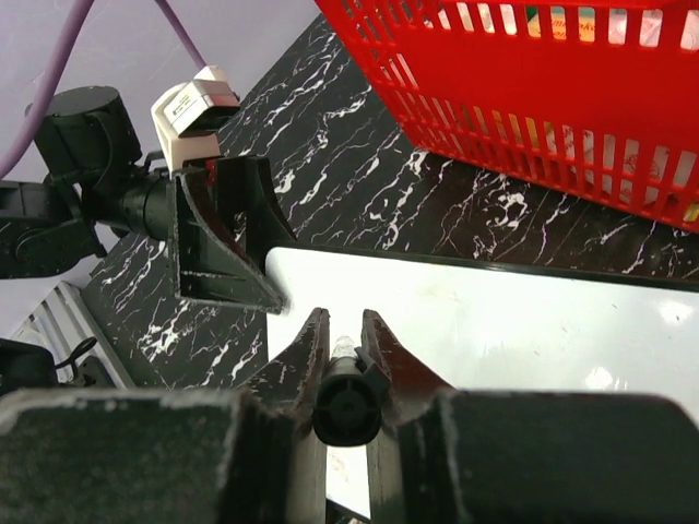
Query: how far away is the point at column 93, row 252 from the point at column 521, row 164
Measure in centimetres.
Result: Around 38.4 cm, point to point.
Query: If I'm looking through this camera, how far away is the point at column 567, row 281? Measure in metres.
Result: About 0.229 m.
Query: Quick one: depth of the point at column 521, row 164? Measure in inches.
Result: The point at column 521, row 164 sits about 15.5 in away.
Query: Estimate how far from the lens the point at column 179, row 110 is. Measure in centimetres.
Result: That's 30.8 cm.
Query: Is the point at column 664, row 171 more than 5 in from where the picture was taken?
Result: yes
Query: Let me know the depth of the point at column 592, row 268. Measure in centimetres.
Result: 36.3 cm.
